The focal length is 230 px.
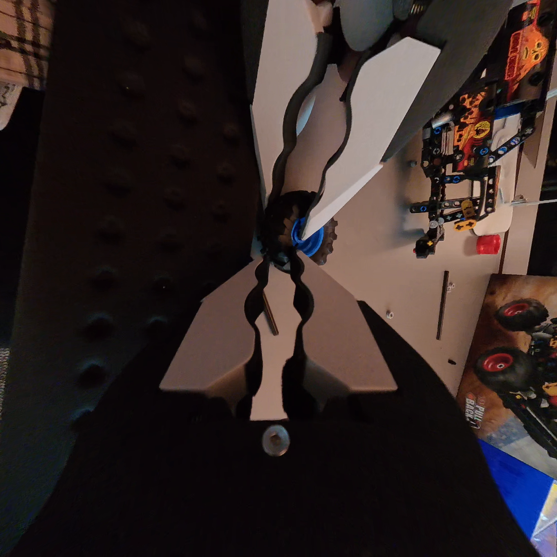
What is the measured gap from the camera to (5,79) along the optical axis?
0.363 feet

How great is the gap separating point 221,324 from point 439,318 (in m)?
0.341

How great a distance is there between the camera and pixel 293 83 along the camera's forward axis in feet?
0.345

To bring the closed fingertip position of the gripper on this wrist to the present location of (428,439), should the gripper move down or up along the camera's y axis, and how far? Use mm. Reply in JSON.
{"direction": "down", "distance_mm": 52}

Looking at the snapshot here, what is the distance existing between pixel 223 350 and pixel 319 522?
46 millimetres

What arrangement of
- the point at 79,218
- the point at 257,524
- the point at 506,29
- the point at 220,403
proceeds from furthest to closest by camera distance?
1. the point at 506,29
2. the point at 79,218
3. the point at 220,403
4. the point at 257,524

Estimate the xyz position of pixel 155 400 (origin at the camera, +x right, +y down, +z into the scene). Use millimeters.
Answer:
(-32, 31, 60)

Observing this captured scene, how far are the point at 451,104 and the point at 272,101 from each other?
0.621ft

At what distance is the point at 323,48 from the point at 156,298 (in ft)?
0.440

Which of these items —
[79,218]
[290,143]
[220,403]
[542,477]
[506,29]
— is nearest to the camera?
[220,403]

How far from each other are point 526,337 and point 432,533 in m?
0.455

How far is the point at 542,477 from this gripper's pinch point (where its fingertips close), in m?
0.496

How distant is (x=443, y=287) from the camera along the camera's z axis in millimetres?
317

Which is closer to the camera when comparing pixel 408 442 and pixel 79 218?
pixel 408 442

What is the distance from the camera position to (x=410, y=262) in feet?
0.895

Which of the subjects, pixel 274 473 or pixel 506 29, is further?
pixel 506 29

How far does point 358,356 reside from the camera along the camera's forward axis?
7.2cm

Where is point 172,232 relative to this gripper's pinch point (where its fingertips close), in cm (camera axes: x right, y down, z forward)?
(-5.4, -0.9, -3.4)

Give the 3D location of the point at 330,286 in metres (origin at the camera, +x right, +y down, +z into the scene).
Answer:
(0.023, 0.004, 0.103)

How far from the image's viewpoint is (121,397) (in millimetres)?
61

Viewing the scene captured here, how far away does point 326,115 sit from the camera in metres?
0.188

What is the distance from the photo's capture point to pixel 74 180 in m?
0.097

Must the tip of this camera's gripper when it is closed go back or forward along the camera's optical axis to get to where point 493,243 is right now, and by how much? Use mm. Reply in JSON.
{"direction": "forward", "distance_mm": 196}

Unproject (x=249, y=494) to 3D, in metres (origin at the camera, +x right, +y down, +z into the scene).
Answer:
(-0.005, 0.039, 0.042)

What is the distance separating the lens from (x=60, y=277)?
0.098 meters

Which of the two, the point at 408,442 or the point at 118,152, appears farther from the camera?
the point at 118,152

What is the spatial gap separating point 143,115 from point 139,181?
30mm
